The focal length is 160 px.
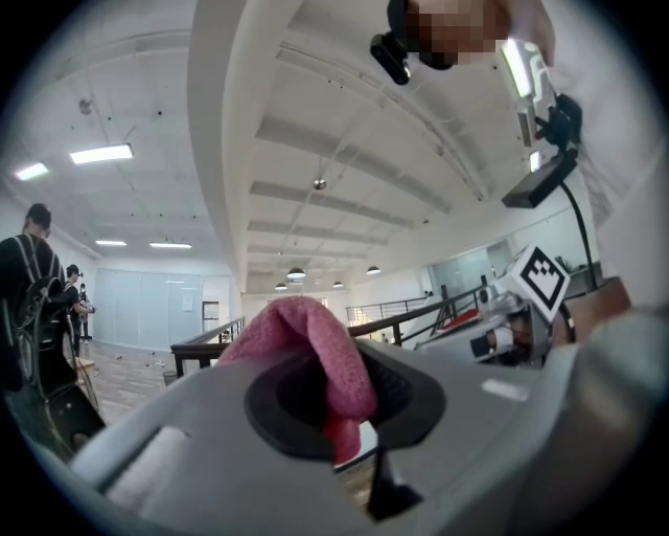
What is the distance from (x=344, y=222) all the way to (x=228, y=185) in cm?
397.2

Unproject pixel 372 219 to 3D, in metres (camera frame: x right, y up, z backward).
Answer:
(1.060, 1.216, -4.555)

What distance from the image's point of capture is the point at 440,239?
4.854m

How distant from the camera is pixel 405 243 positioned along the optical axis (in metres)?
5.829

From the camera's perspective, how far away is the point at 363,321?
695.4 centimetres

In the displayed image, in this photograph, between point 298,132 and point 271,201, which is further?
point 271,201

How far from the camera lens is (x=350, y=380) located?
0.063 m

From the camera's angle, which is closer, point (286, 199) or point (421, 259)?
point (286, 199)

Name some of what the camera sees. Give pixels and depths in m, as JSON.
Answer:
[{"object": "white beamed ceiling", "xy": [345, 135], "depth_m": 2.057}]

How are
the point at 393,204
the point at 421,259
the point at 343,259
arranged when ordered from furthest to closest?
the point at 343,259
the point at 421,259
the point at 393,204

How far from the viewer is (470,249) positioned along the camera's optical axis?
416.7 cm

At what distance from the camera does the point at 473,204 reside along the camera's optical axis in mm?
4059

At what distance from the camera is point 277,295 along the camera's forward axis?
276.95 inches

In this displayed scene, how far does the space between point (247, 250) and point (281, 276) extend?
252.1cm

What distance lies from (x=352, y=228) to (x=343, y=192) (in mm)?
1904

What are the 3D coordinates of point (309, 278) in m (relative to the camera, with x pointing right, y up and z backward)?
(-1.294, -0.896, -7.520)

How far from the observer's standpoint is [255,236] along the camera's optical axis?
465.0 cm

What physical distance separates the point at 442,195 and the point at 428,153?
1.784m
